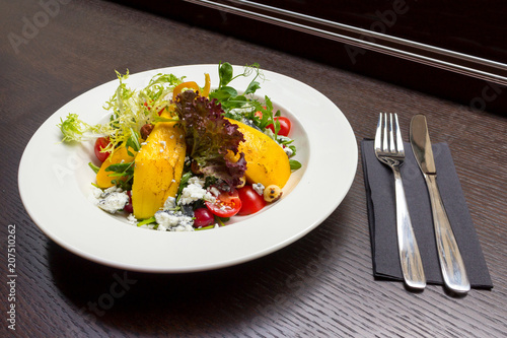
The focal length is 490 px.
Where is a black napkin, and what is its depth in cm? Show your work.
Position in the image: (419, 216)
Edge pixels: (362, 141), (474, 287)
Apparent size = √((474 − 362)² + (287 − 141)²) = 184 px
True size ≈ 16.3 cm
Distance = focal length × true size ÷ apparent size = 490 × 16.3 ÷ 184 = 43.4 cm
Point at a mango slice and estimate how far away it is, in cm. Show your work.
Position in the image: (157, 169)
Edge pixels: (142, 218), (173, 122)
Apparent size = √((173 − 142)² + (218 − 122)²) = 101 px
True size ≈ 8.9 cm
Distance = focal length × true size ÷ apparent size = 490 × 8.9 ÷ 101 = 43.2 cm
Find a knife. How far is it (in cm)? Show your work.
Position in the image: (438, 211)
Edge pixels: (416, 116), (458, 292)
Apparent size = √((458 − 416)² + (292 − 116)²) = 181 px
True size ≈ 15.2 cm
Distance = focal length × true size ÷ apparent size = 490 × 15.2 ÷ 181 = 41.1 cm
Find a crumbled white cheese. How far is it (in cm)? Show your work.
Position in the image: (173, 221)
Edge pixels: (155, 218), (193, 223)
Apparent size = √((193 − 155)² + (223 − 218)²) = 38 px
True size ≈ 3.2 cm
Distance = focal length × true size ÷ apparent size = 490 × 3.2 ÷ 38 = 41.3 cm
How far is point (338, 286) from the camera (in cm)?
38.8
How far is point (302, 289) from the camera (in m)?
0.38
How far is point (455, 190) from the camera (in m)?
0.45
